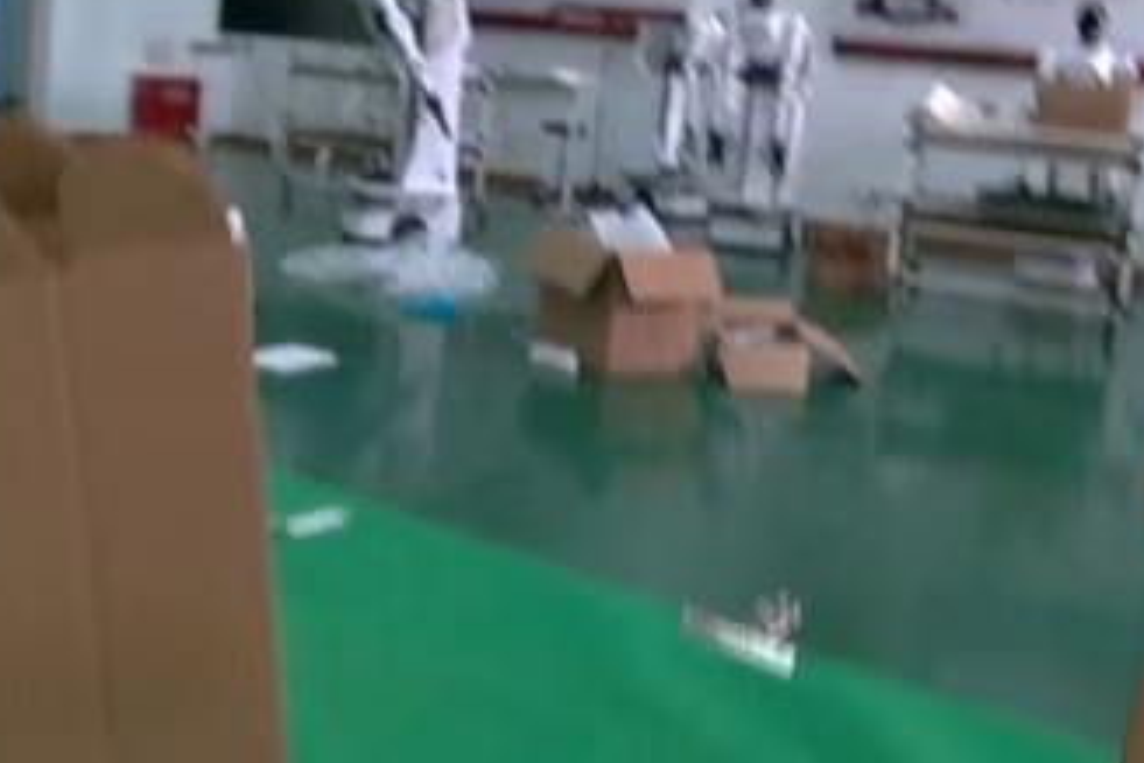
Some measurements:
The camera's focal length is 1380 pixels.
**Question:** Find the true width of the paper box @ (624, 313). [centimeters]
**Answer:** roughly 25.2cm

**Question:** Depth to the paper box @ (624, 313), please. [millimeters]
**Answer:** roughly 2818mm

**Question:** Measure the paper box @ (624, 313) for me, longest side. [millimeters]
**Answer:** roughly 359mm

